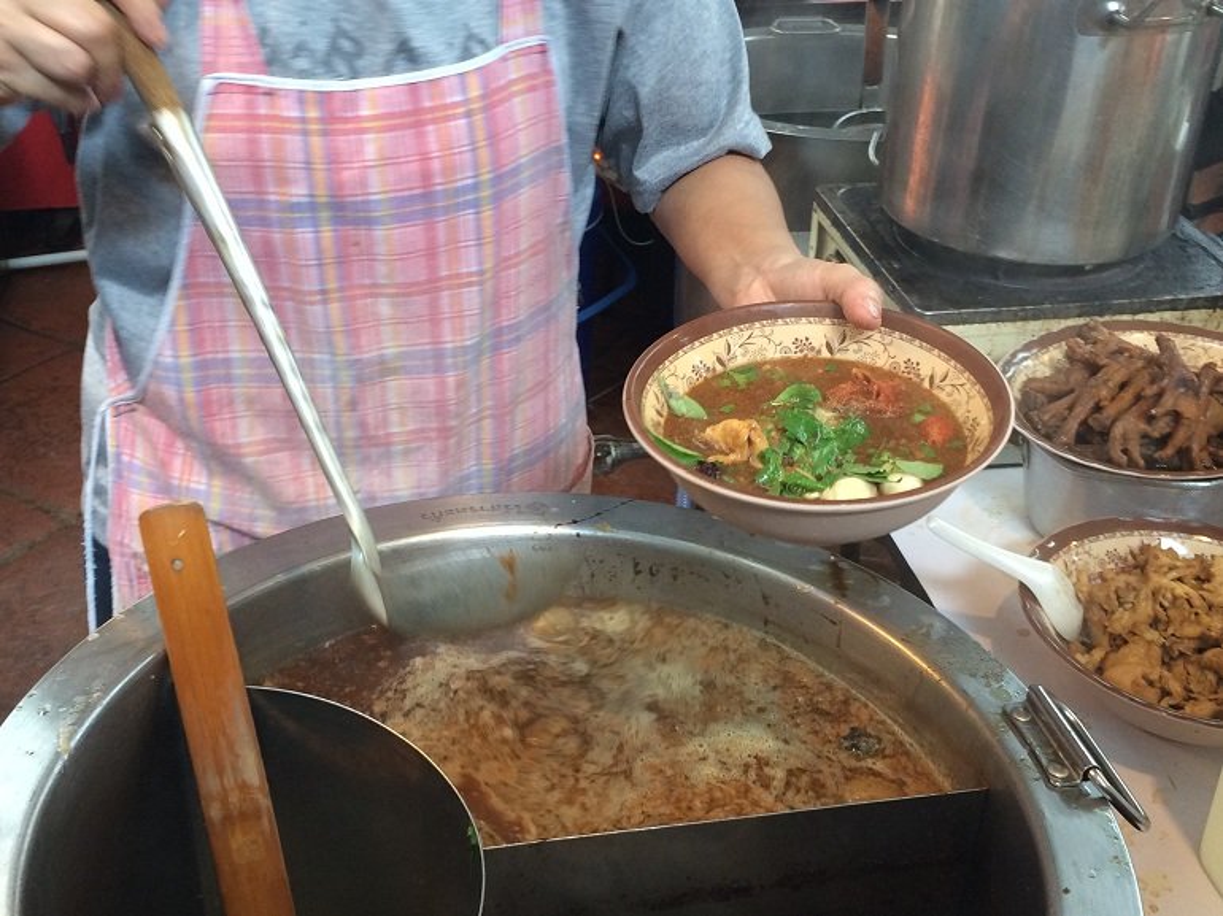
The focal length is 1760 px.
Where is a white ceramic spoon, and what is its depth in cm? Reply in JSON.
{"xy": [1023, 572], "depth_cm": 94.9}
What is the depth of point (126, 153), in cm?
90.9
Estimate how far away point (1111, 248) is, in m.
1.172
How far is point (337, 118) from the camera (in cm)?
90.9
